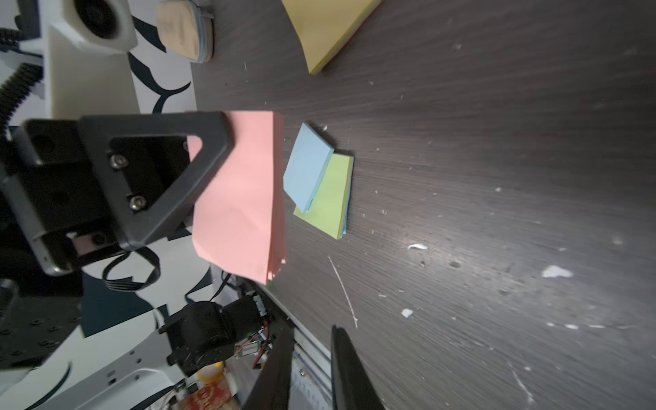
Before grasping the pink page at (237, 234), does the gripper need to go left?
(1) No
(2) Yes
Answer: 2
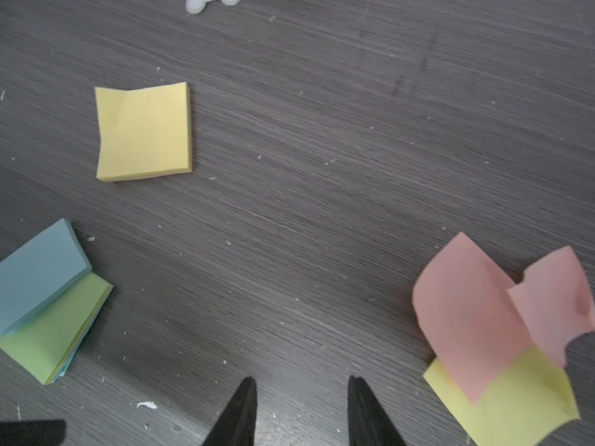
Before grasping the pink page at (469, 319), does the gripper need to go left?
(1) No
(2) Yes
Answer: 1
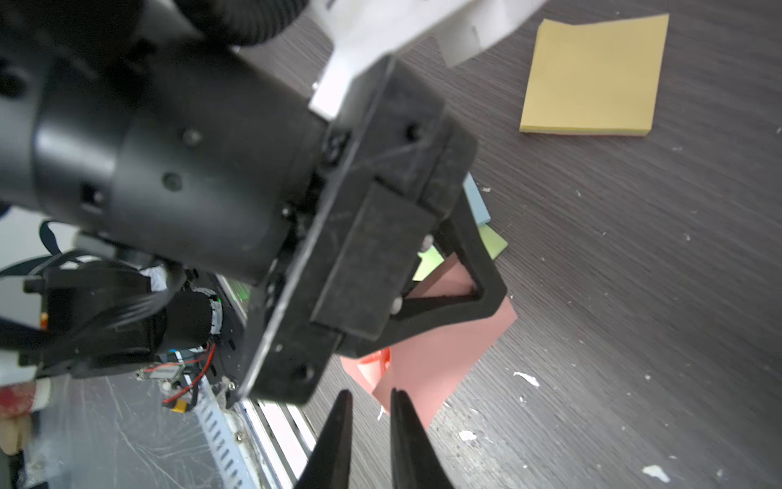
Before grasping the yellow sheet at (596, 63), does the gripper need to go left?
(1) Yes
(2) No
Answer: 2
